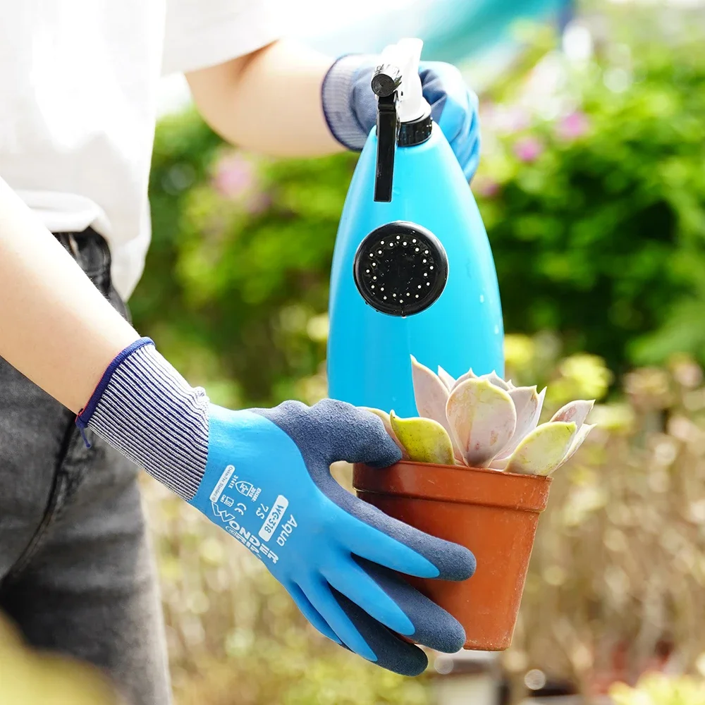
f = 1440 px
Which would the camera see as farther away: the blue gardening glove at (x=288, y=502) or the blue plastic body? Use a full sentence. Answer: Of the blue gardening glove at (x=288, y=502) and the blue plastic body, the one sitting further away is the blue plastic body.
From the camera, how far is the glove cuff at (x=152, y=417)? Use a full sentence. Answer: The distance between the lens and the glove cuff at (x=152, y=417) is 0.712 meters.
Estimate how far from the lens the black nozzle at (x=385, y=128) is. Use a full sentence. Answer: In camera coordinates, the black nozzle at (x=385, y=128) has a depth of 0.831 meters.
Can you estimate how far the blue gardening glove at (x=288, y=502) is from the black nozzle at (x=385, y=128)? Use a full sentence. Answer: A straight line from the black nozzle at (x=385, y=128) to the blue gardening glove at (x=288, y=502) would be 0.238 meters long.
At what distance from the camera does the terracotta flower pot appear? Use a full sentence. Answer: From the lens, the terracotta flower pot is about 0.756 meters away.
